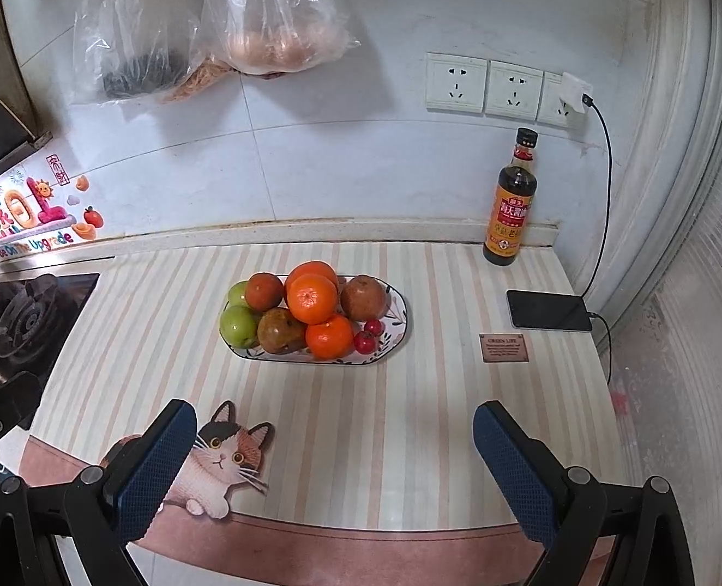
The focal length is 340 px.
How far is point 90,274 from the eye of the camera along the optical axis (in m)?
0.61

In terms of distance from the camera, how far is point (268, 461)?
37.0 cm

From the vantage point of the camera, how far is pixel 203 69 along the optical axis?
344 mm

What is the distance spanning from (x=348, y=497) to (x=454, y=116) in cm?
53.6

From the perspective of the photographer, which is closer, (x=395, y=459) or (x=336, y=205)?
(x=395, y=459)

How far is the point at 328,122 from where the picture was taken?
464mm

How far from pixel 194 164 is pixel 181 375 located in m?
0.36

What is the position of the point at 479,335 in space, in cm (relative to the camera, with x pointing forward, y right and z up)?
(48.3, 17.8, -6.3)

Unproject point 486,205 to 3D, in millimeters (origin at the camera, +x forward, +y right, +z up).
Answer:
(566, 227, 159)

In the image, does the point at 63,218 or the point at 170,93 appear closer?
the point at 170,93

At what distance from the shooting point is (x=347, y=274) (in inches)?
22.57

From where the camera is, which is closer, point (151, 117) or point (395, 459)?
point (395, 459)

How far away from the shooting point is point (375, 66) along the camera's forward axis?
1.290 feet

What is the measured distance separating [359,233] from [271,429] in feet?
1.23

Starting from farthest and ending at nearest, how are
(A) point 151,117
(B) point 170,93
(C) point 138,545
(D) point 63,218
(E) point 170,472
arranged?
(D) point 63,218 > (A) point 151,117 > (B) point 170,93 > (C) point 138,545 > (E) point 170,472

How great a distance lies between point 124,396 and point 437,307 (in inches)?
20.64

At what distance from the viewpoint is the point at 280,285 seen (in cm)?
45.2

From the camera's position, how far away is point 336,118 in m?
0.46

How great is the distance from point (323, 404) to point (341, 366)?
0.199 ft

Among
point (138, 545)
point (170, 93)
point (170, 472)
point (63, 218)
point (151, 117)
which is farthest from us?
point (63, 218)

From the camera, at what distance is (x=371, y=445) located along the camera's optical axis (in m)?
0.38

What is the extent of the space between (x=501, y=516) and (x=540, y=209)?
518 mm

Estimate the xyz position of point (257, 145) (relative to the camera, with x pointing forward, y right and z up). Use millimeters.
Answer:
(491, -163, 241)
